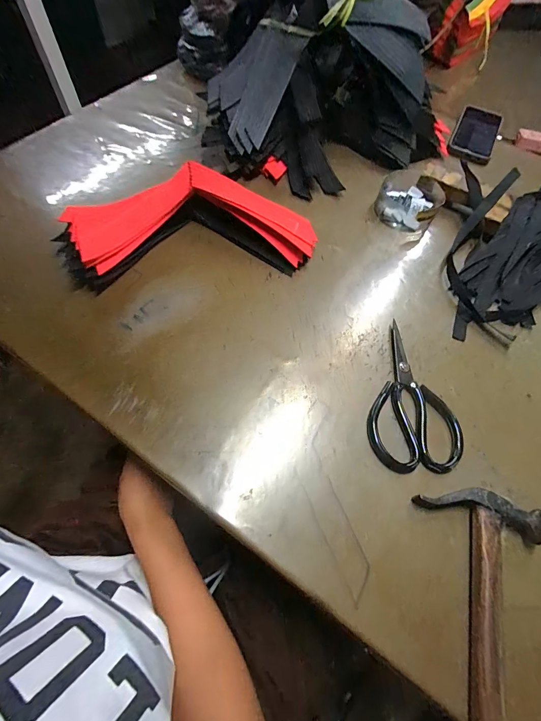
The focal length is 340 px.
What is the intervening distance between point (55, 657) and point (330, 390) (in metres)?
0.316

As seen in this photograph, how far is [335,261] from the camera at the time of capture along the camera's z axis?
50.8 centimetres

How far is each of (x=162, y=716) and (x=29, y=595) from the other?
0.111 m

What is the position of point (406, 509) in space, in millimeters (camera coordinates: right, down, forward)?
(140, 153, 349)

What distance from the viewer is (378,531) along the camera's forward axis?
1.108ft

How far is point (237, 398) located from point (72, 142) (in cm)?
57.4

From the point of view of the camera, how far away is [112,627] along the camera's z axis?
0.711 feet

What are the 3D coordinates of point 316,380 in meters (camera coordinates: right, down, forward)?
(0.055, 0.024, 0.412)

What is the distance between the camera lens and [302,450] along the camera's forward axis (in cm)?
36.9

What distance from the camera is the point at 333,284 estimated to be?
488 mm

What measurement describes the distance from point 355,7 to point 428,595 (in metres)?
0.722

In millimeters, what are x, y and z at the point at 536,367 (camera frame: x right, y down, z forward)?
(344, 10, 437)

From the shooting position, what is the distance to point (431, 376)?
0.419 m

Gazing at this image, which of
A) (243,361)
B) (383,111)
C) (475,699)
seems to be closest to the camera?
(475,699)

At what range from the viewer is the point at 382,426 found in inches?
15.11

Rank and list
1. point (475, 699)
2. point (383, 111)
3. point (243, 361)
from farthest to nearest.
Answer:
1. point (383, 111)
2. point (243, 361)
3. point (475, 699)

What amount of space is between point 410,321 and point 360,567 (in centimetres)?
30.4

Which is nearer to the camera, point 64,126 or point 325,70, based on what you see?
point 325,70

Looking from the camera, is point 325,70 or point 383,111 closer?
point 325,70

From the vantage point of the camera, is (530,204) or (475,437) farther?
(530,204)

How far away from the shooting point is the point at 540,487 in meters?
0.368

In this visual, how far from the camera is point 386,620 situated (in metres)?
0.304

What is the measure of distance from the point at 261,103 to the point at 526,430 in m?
0.568
